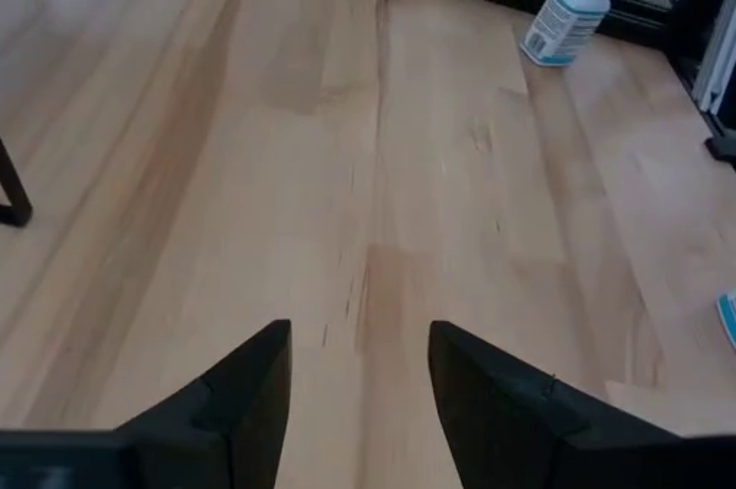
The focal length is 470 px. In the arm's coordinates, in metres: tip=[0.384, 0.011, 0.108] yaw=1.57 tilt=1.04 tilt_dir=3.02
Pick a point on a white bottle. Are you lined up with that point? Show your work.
White bottle: pixel (568, 20)
Where the gripper would land if lowered straight down: (296, 477)
Gap right in the image ≈ 0.222 m
Gap up in the image ≈ 0.378 m
Image right, in the arm's axes = (cos(yaw), sin(yaw)) = (cos(1.57), sin(1.57)) = (0.001, 1.000)
Image up, in the arm's axes = (-sin(yaw), cos(yaw)) = (-1.000, 0.001)
Move = gap right × image right + gap up × image up = 0.222 × (0.001, 1.000) + 0.378 × (-1.000, 0.001) = (-0.378, 0.222) m
Goal = tip + move = (0.384, 0.011) + (-0.378, 0.222) = (0.006, 0.233) m
Distance to move = √((-0.378)² + 0.222²) = 0.438 m
Lined up (within 0.02 m)? 0.438 ≥ 0.02, so no
